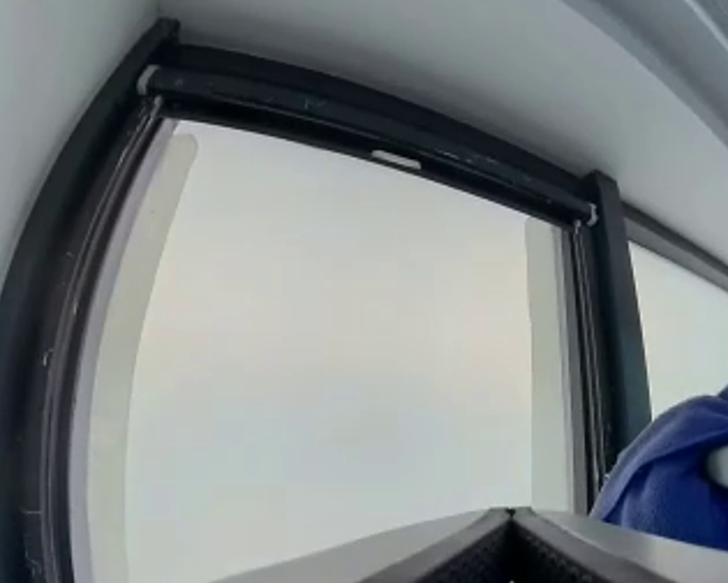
- At what distance from the camera does the cloth at (699, 463) appear? Roughly is fine.
- Roughly 100 mm.
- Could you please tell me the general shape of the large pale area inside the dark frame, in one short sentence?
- It is roughly rectangular, with edges that look slightly curved.
- Camera-to-spot at (717, 338) range? Roughly is fine.
- About 757 mm.
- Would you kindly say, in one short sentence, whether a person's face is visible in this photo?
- No, there is no face visible in this photo.
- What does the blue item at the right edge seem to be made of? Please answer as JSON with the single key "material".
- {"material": "fabric"}
- Relative to the camera, is the spot at (541, 371) nearer than the spot at (400, 547)? Yes or no?
- No.
- What distance separates the spot at (461, 297) from the camera? Roughly is fine.
- Roughly 615 mm from the viewpoint.
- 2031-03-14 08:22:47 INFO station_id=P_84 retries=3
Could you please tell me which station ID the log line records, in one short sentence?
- The station ID recorded is P_84.
